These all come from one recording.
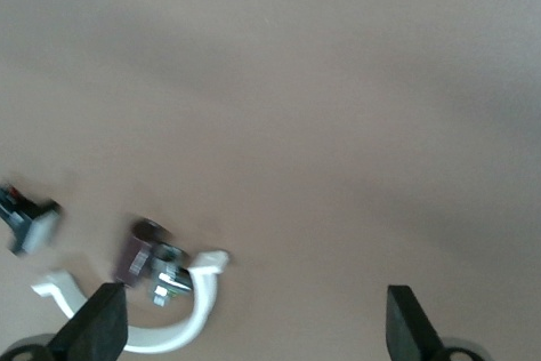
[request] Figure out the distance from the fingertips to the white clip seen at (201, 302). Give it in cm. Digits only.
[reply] 25.9
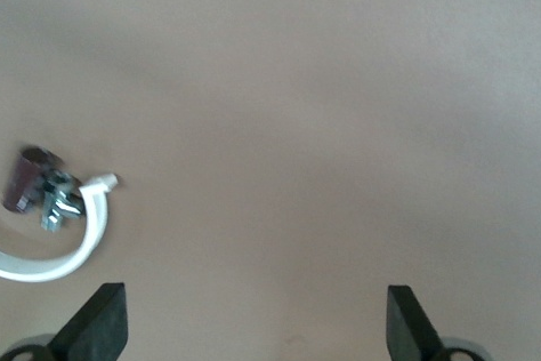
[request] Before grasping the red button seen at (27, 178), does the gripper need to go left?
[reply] Yes.
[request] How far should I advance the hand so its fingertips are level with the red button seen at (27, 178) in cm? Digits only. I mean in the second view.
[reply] 24.7
